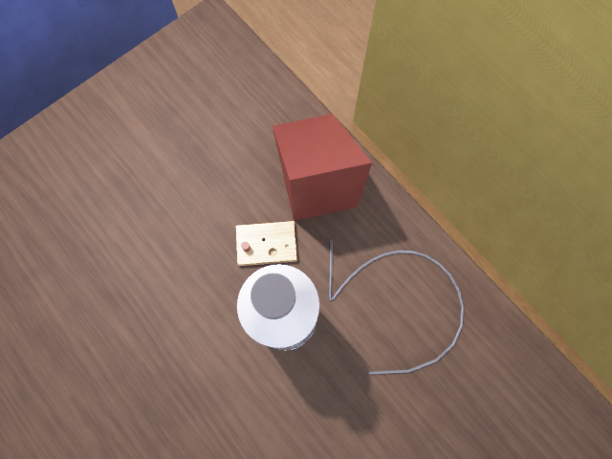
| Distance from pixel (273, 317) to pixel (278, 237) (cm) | 22 |
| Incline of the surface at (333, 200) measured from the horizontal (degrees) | 90 |
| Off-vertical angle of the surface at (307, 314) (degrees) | 26 |
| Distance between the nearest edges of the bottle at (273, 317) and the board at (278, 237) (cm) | 3 |
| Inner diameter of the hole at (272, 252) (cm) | 1 |
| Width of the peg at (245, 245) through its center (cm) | 1 |
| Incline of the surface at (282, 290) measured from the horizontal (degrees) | 0 |
